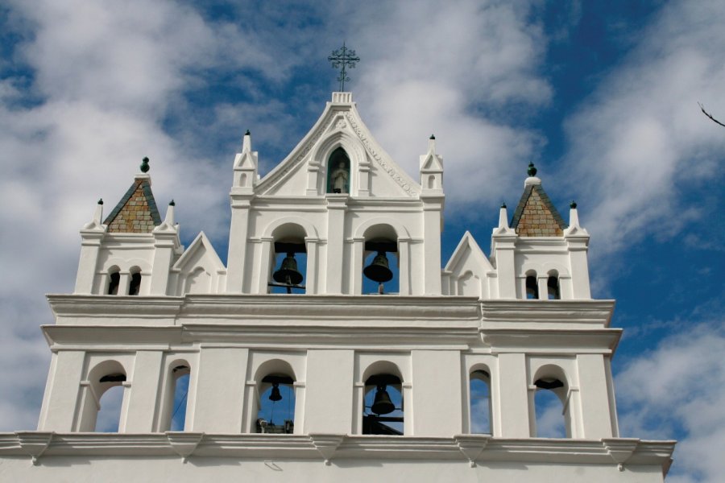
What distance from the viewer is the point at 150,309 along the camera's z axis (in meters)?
26.8

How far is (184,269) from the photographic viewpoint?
27656 millimetres

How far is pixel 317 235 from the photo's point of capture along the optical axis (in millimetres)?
27922

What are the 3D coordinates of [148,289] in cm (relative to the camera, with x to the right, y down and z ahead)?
(-461, 103, 2725)

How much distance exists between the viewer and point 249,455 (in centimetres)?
2461

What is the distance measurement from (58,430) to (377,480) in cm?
651

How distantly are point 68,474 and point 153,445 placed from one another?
1.71 m

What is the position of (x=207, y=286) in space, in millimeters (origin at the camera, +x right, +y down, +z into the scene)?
(-3356, 985, 27391)

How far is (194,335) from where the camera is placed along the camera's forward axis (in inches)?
1040

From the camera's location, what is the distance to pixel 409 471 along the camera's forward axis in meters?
24.5

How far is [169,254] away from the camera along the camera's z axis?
27.6m

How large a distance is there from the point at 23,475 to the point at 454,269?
987 cm

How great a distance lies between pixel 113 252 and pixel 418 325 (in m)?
6.96

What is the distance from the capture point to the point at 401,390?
26.1 meters

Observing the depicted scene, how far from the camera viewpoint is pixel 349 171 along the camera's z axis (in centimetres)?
2948

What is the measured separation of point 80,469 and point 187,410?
2.36 meters

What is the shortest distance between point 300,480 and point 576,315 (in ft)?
22.4

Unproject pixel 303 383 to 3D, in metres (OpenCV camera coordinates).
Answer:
(-1.21, 2.90, 25.78)
